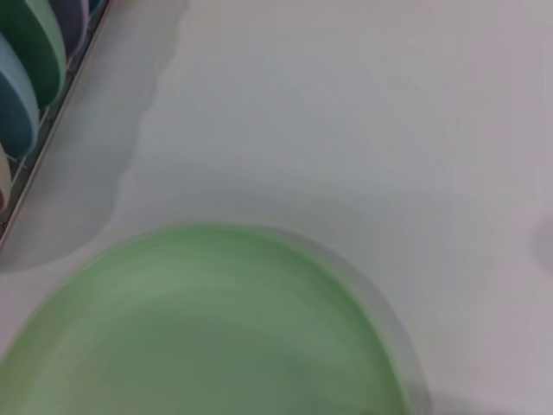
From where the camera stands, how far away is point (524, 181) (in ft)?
0.936

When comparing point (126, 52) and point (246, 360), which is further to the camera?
point (126, 52)

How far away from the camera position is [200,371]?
0.291 meters

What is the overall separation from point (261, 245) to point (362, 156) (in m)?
0.080

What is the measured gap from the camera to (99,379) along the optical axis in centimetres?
30.0

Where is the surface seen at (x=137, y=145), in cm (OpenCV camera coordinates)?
(-9.5, -4.1, 34.5)

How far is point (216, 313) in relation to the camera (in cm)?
29.8

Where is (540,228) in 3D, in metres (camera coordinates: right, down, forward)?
(0.134, 0.010, 0.275)

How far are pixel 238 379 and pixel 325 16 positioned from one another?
0.777 feet

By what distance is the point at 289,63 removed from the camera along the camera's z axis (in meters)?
0.344

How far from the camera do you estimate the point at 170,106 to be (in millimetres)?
351

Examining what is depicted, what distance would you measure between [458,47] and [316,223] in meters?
0.141

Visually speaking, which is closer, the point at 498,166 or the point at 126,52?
the point at 498,166

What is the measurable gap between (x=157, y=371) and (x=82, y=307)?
0.196ft

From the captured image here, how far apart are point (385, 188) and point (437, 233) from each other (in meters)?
0.039

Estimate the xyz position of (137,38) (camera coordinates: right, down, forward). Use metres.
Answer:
(-0.104, -0.122, 0.379)

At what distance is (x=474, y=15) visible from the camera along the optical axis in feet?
1.084

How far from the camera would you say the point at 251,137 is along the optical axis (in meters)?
0.329

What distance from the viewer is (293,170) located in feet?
1.033

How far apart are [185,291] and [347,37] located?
7.55 inches
